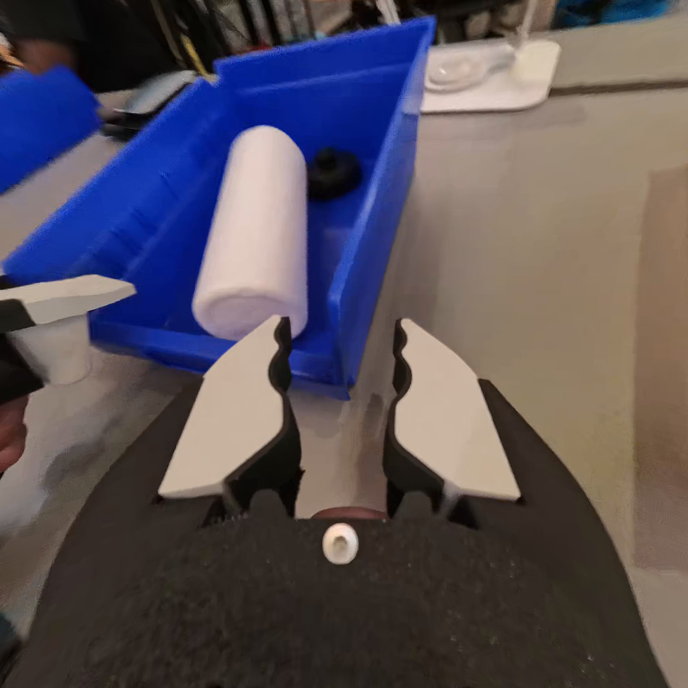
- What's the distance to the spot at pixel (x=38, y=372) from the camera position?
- ~6.5 inches
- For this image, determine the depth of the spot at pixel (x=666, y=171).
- ~9.1 inches
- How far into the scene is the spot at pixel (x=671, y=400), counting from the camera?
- ~6.0 inches
